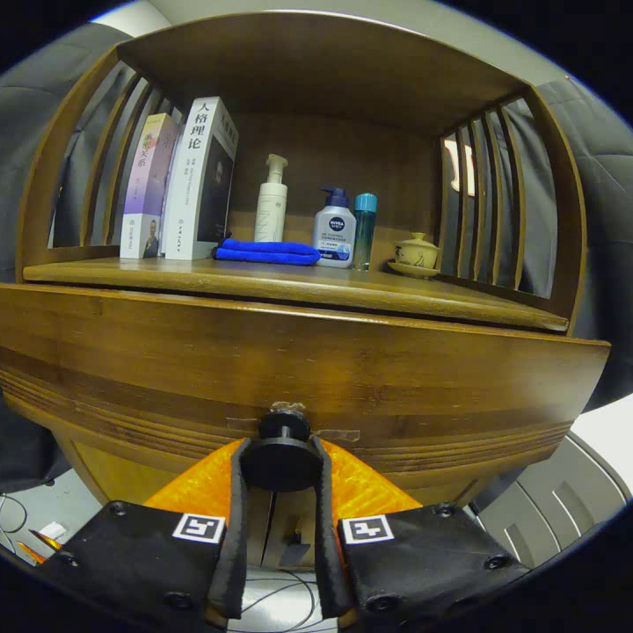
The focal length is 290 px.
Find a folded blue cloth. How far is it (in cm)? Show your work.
Location: (267, 252)
Endpoints: (217, 248), (319, 255)
Size in the image = √((319 - 217)² + (255 - 248)²) = 102 px
Real size ≈ 13.5 cm
Distance = focal length × real size / size in the image = 290 × 13.5 / 102 = 38.4 cm
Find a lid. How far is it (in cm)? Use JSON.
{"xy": [418, 242], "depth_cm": 42.0}
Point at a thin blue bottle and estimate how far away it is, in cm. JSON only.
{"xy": [366, 230], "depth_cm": 42.1}
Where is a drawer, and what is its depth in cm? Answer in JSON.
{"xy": [290, 370], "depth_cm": 14.1}
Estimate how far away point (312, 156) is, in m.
0.466
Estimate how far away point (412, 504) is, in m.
0.071
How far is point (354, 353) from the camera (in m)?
0.139
